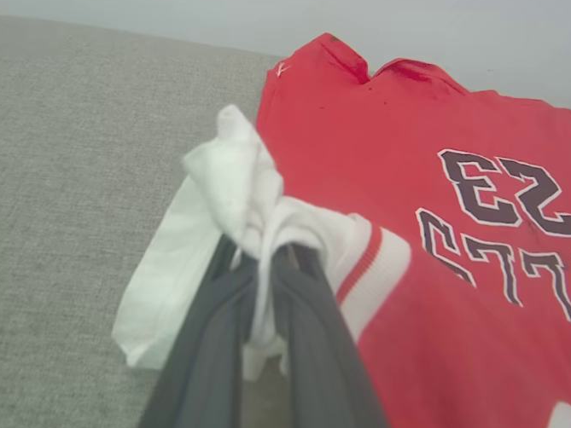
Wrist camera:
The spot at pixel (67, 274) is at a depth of 0.185 m.
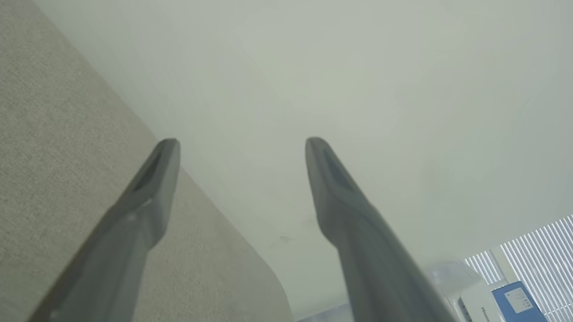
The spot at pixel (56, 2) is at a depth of 0.444 m.
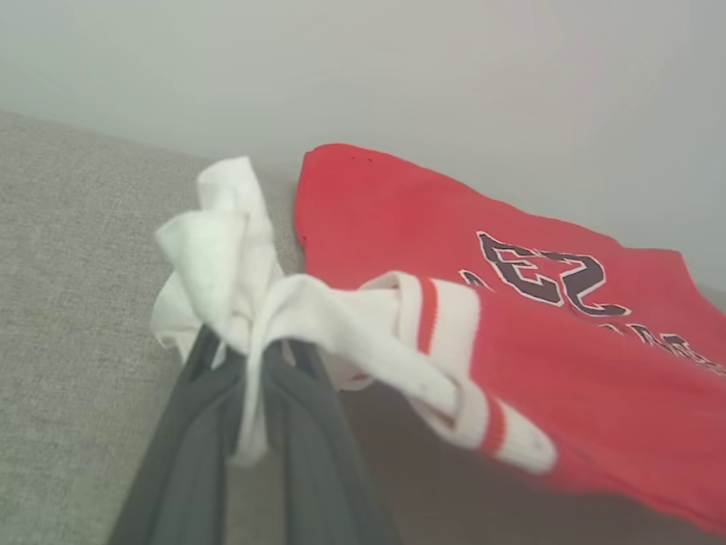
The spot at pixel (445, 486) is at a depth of 0.194 m.
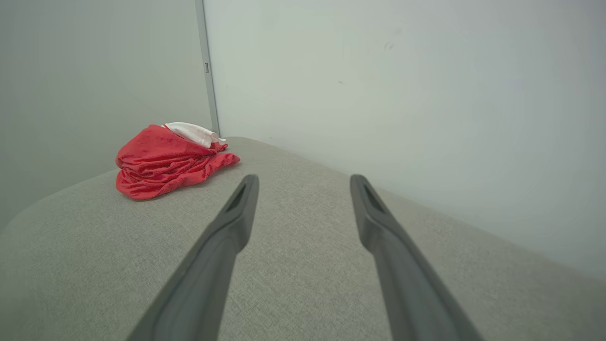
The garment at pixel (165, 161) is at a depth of 0.400 m.
